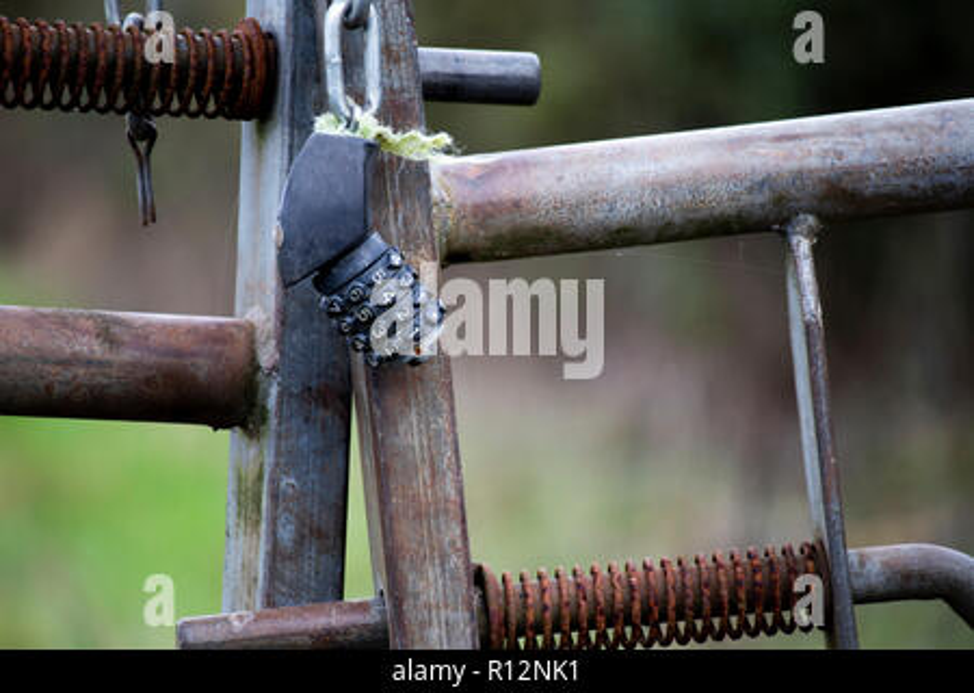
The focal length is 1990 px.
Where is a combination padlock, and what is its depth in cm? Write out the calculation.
Location: (353, 254)
Edges: (301, 150), (405, 362)
Size in pixels = sqrt((405 - 301)^2 + (362 - 150)^2) = 236 px
Real size: about 9.0 cm
Depth = focal length * real size / size in pixels = 1990 * 9.0 / 236 = 75.9 cm
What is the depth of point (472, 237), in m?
0.825
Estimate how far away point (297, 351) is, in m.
0.876
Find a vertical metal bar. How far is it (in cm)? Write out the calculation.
Location: (817, 423)
Edges: (795, 219), (843, 648)
Size in pixels = sqrt((843 - 795)^2 + (648 - 219)^2) = 432 px
Real size: about 18.3 cm
Depth = focal length * real size / size in pixels = 1990 * 18.3 / 432 = 84.3 cm
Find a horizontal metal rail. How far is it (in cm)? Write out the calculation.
Location: (479, 76)
Edges: (420, 72), (540, 81)
Size in pixels = sqrt((540 - 420)^2 + (81 - 72)^2) = 120 px
Real size: about 5.9 cm
Depth = focal length * real size / size in pixels = 1990 * 5.9 / 120 = 97.8 cm
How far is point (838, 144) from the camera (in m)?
0.861
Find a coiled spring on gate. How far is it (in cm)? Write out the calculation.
Location: (650, 600)
Edges: (490, 618), (823, 579)
Size in pixels = sqrt((823 - 490)^2 + (618 - 579)^2) = 335 px
Real size: about 14.3 cm
Depth = focal length * real size / size in pixels = 1990 * 14.3 / 335 = 84.9 cm
